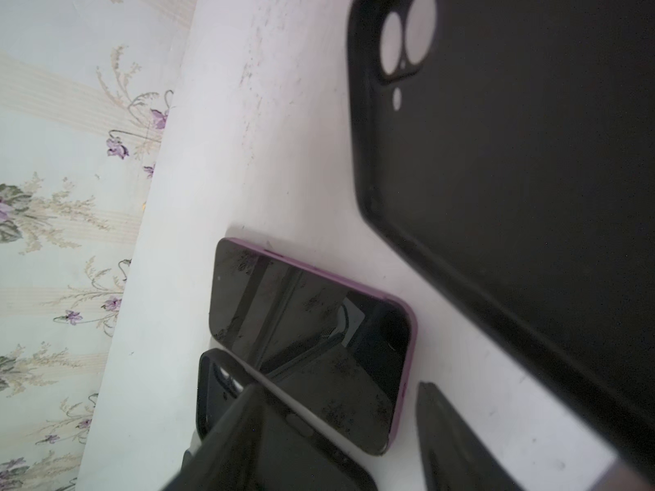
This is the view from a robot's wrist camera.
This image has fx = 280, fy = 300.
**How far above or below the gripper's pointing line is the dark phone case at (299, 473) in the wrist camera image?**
down by 97 millimetres

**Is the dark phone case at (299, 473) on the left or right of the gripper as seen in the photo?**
left

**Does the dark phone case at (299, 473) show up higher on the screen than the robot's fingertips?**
no

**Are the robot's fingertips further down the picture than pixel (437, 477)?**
no

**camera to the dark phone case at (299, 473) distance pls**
~160 millimetres

